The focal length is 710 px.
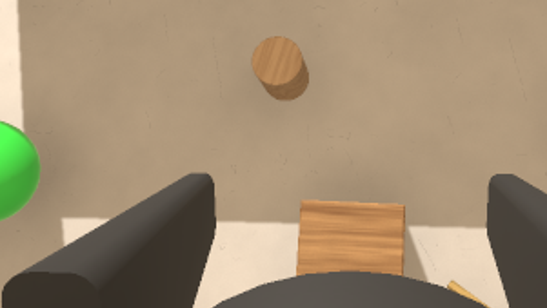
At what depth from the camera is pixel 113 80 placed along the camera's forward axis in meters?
0.50

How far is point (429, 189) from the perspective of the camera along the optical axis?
1.498ft

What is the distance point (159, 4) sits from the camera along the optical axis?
1.659ft

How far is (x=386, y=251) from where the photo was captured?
15.61 inches

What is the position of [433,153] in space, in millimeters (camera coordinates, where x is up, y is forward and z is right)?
(0, 460, 105)

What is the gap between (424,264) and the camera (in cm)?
45.0

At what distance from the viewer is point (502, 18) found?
0.47 m

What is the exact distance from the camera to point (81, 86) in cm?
50.4

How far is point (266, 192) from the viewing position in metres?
0.47

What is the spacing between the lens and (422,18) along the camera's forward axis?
47.5 centimetres
